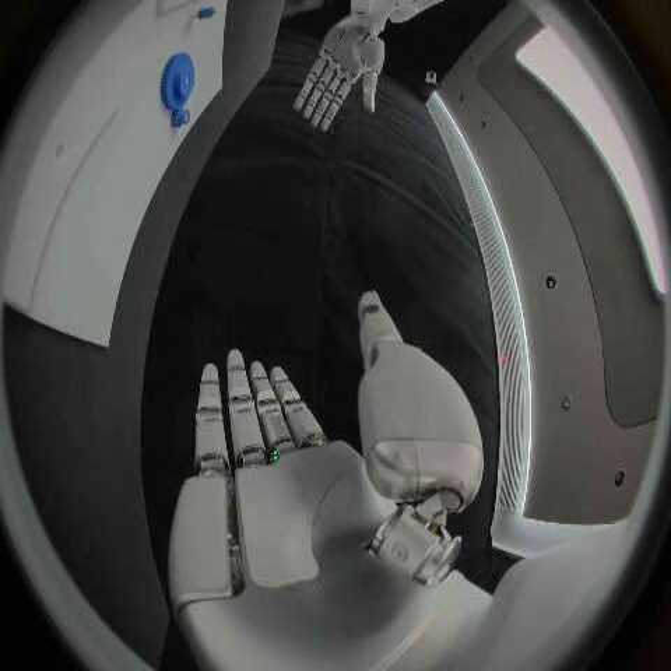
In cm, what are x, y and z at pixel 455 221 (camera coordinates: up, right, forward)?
(67.9, 94.2, 113.6)

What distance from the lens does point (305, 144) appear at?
76.5 cm

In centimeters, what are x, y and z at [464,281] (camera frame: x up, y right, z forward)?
(26.0, 83.5, 97.2)

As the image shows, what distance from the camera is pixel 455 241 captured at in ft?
3.460

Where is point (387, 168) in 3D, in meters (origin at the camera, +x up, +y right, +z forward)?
(0.837, 0.365, 0.980)

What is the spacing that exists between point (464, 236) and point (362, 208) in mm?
938

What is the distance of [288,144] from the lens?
72.3cm

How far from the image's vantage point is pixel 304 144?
0.761 metres

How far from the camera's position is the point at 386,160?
3.280 feet

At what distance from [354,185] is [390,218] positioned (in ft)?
0.751

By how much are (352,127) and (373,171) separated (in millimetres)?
363

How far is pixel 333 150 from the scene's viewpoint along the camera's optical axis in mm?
834

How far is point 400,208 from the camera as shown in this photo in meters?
0.914

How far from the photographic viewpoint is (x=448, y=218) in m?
1.100

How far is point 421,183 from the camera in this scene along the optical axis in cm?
109.3
